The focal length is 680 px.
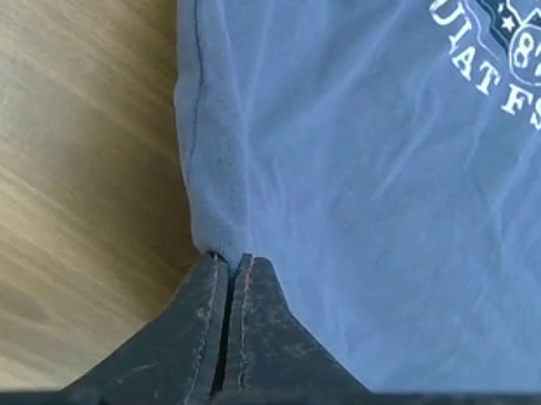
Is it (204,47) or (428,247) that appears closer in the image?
(204,47)

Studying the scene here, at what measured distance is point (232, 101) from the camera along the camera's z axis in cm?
23.1

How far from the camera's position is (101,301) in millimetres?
277

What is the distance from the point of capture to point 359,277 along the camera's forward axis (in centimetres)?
33.3

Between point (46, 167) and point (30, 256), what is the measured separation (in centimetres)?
3.5

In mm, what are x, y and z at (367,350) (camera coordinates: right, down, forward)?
(48, 73, 336)

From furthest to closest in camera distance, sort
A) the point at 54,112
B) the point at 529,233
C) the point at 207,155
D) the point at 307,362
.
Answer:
the point at 529,233 > the point at 54,112 > the point at 207,155 > the point at 307,362

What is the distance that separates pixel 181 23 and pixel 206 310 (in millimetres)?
173

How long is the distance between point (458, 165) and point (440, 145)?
1.6cm

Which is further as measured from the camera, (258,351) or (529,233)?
(529,233)

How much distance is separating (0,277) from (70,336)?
37mm

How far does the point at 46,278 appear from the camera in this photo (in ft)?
0.875

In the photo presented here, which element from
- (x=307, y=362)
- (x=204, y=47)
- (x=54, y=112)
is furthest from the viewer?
(x=54, y=112)

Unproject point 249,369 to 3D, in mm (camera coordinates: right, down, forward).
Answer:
(-3, 20, 84)

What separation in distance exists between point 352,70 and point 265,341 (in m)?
0.245

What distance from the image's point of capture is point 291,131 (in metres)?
0.308

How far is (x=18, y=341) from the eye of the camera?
0.862 ft

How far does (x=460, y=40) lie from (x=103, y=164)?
0.635ft

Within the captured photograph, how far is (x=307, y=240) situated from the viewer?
0.317 m

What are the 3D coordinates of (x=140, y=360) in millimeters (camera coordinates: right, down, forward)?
(-17, 20, 87)

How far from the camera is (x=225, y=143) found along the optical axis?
21.4 cm

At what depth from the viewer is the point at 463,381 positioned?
36.7 centimetres

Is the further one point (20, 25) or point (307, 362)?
point (20, 25)
